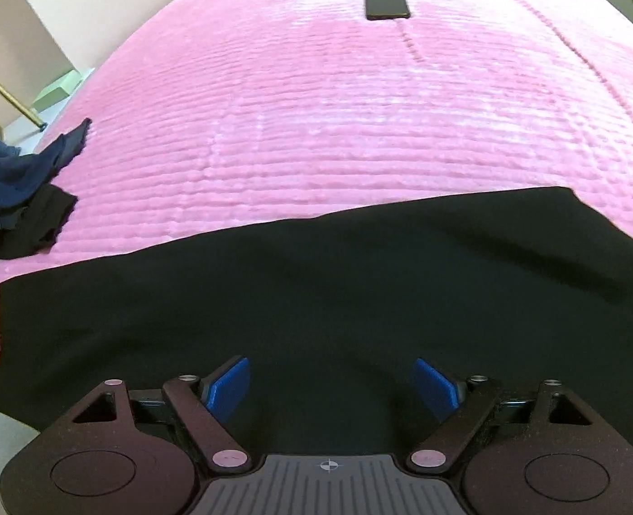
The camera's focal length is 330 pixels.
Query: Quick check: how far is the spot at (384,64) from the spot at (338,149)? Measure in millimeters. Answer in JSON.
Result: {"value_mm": 164}
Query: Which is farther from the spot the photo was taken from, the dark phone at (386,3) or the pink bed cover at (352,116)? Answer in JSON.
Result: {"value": "dark phone"}
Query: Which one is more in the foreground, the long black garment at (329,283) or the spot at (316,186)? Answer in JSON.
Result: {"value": "long black garment at (329,283)"}
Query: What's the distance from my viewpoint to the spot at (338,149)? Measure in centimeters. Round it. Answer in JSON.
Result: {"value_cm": 30}
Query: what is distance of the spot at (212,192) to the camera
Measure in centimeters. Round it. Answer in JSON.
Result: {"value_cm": 31}
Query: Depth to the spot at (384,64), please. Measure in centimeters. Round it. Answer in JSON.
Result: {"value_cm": 36}
